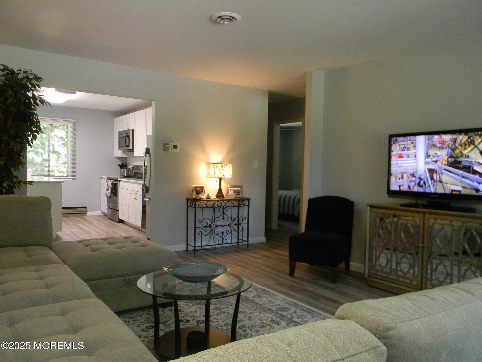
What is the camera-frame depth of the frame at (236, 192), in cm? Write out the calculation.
Edge pixels: (227, 191), (242, 191)
True span across the line of sight ≈ 21.8 cm
Span in pixels = 242 - 227 = 15 px
Focal length ≈ 390 px
Depth = focal length · true span / span in pixels = 390 · 21.8 / 15 = 566.8 cm
